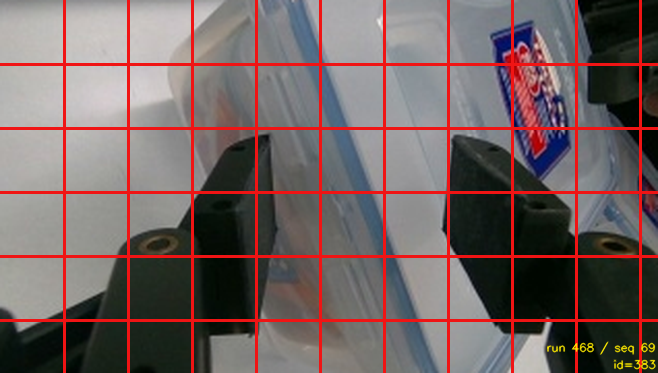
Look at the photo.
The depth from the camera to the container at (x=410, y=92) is 13 cm.
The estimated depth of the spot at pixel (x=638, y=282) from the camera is 7 cm.
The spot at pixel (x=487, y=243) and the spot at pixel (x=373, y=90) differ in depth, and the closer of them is the spot at pixel (x=487, y=243).
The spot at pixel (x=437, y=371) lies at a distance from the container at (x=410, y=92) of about 7 cm.
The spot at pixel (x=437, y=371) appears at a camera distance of 11 cm.
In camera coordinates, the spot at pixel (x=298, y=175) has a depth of 11 cm.
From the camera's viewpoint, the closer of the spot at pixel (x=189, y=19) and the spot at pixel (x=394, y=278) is the spot at pixel (x=394, y=278).
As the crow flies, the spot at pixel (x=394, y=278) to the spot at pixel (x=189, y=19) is 14 cm.
